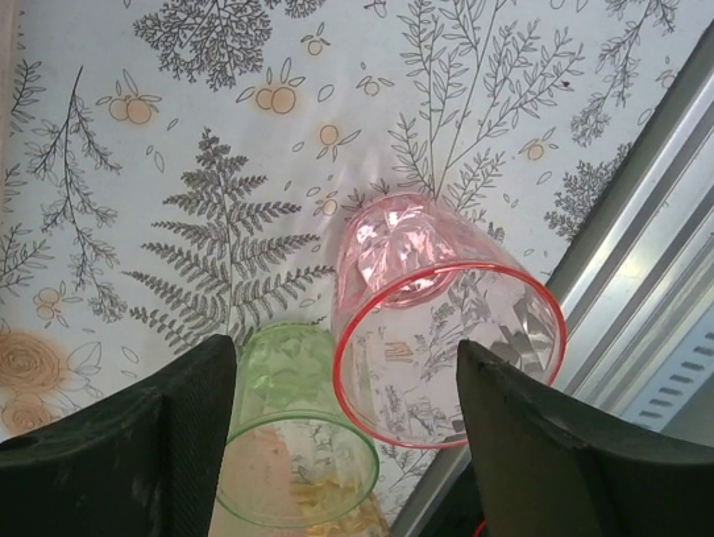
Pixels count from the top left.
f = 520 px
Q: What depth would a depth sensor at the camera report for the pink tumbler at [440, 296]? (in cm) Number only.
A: 27.0
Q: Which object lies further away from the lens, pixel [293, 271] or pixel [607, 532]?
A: pixel [293, 271]
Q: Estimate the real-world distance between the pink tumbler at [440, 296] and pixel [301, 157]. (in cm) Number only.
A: 10.1
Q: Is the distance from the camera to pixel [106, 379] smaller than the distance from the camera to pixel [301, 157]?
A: No.
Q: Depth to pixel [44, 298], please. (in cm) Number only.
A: 24.7
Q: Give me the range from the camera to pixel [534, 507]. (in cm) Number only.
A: 8.6
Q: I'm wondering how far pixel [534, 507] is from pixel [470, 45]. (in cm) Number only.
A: 18.6
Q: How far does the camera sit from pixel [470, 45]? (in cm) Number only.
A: 21.7
